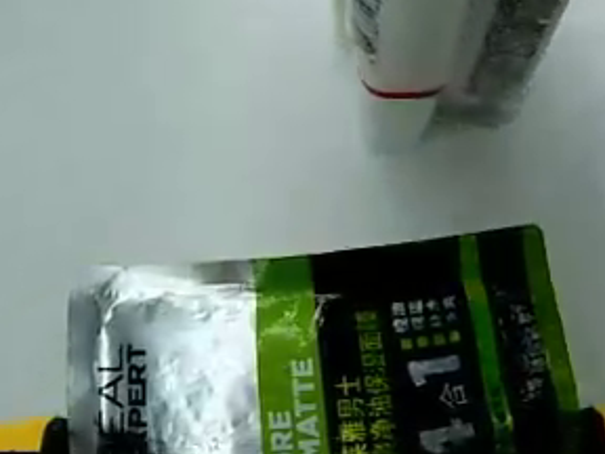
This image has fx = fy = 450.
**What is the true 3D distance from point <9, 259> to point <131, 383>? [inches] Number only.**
3.8

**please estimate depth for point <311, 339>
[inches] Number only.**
3.8

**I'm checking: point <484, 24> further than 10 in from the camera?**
no

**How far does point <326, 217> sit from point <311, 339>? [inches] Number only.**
2.1

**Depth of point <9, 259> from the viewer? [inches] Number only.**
5.8

